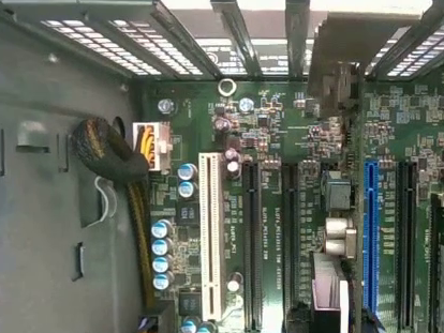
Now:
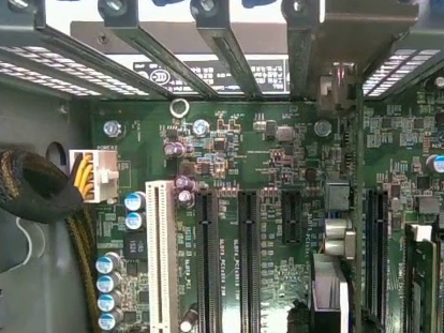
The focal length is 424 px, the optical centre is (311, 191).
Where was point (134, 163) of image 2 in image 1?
[185, 137]
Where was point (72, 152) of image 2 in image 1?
[135, 125]
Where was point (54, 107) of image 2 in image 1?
[117, 85]
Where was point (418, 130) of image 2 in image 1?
[443, 107]
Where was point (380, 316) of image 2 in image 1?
[408, 280]
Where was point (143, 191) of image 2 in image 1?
[194, 162]
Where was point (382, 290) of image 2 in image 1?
[410, 256]
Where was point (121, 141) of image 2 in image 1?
[173, 118]
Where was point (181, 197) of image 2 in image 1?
[230, 168]
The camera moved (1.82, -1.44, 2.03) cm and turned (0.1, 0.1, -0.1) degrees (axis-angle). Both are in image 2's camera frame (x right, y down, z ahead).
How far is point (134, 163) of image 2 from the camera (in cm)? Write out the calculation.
In image 1: (185, 137)
Lens distortion: small
With the camera's turn undone = (185, 137) rotated by (-0.1, -0.1, 0.1) degrees = (184, 138)
Shift in x = 184 − 134 = 50 px
Pixels from centre = 184 − 311 = -127 px
Depth = (focal length × move right − pixels from centre × move ahead) / shift = (424 × 1.82 − (-127) × 2.03) / 50 = (771.68 − (-257.81)) / 50 = 1029.49 / 50 = 20.6 cm
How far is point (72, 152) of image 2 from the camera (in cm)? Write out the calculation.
In image 1: (135, 125)
Lens distortion: small
With the camera's turn undone = (135, 125) rotated by (-0.1, -0.1, 0.1) degrees = (134, 125)
Shift in x = 134 − 72 = 62 px
Pixels from centre = 134 − 311 = -177 px
Depth = (focal length × move right − pixels from centre × move ahead) / shift = (424 × 1.82 − (-177) × 2.03) / 62 = (771.68 − (-359.31)) / 62 = 1130.99 / 62 = 18.2 cm
